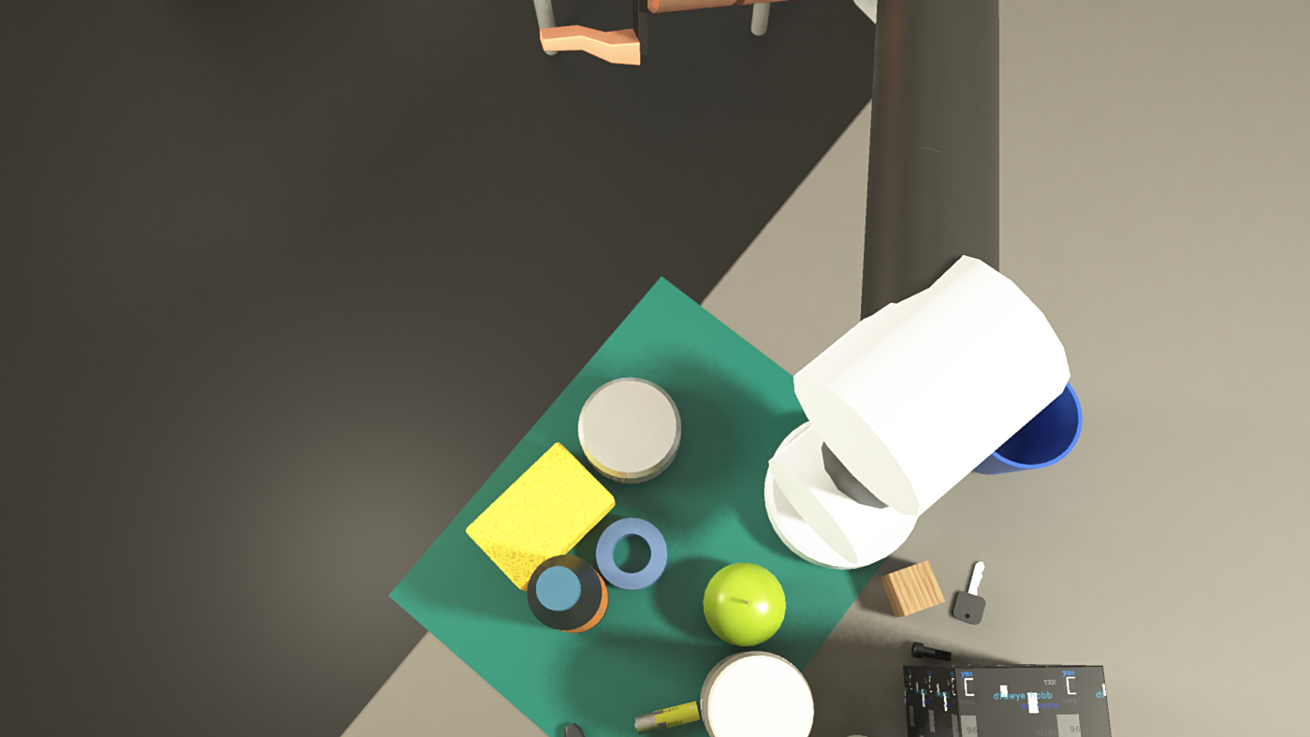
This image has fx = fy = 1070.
Is it point (741,706) or the key near (970,600) that's closer to the camera?

Point (741,706)

Now determine: point (429,164) or the battery near (667,717), which is farther from the camera?

Point (429,164)

Please determine how far apart the battery near (667,717) and the cube near (912,589) are.

21.7 cm

How far away does the bottle near (567,594) sit from the point where this was shot?

73.9 cm

Give the 3D distance separating point (747,648) and the key near (970,600).

18.6 cm

The cube near (912,589) further away than point (977,59)? Return a boolean.

True

Between point (1189,592) and point (745,676), which is nearer the lens?

Point (745,676)

